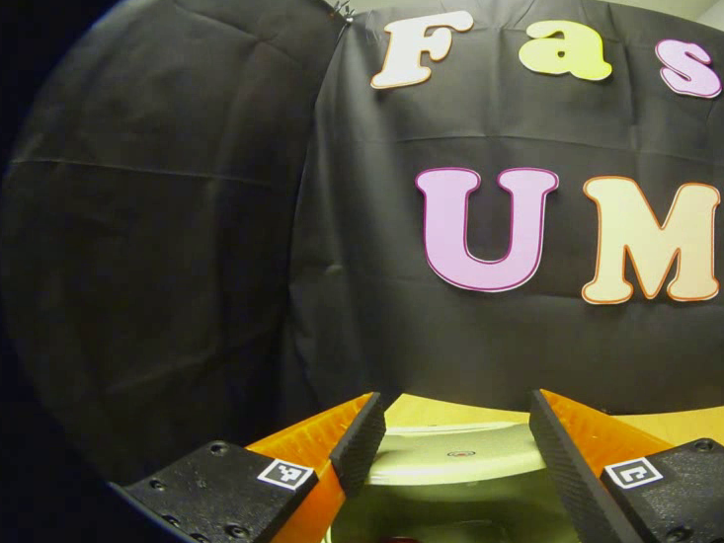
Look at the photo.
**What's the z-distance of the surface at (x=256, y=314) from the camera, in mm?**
734 mm

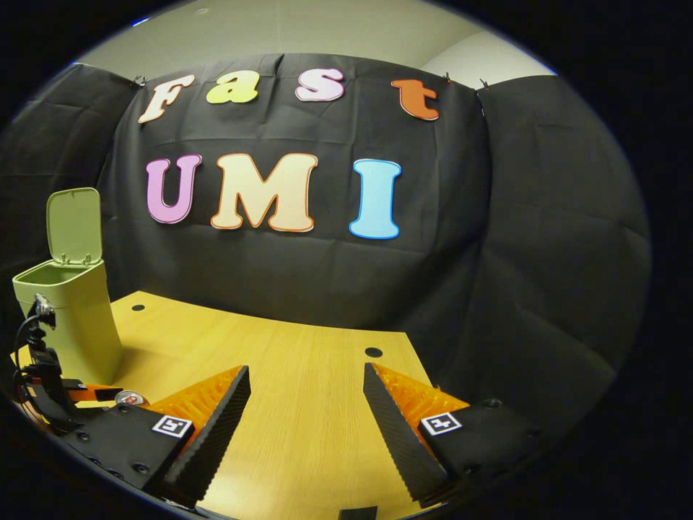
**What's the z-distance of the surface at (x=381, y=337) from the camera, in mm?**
714 mm

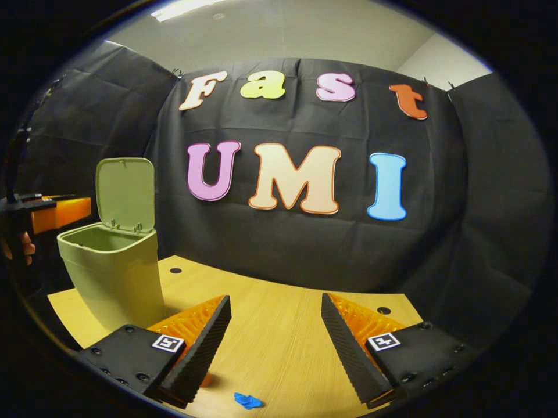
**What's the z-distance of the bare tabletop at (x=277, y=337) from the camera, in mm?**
377 mm

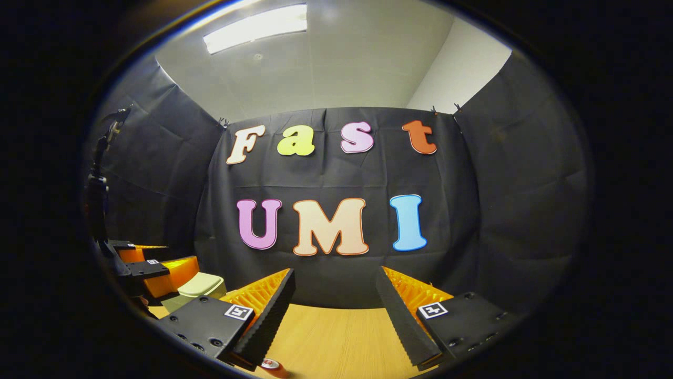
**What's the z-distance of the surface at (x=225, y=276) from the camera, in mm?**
788 mm

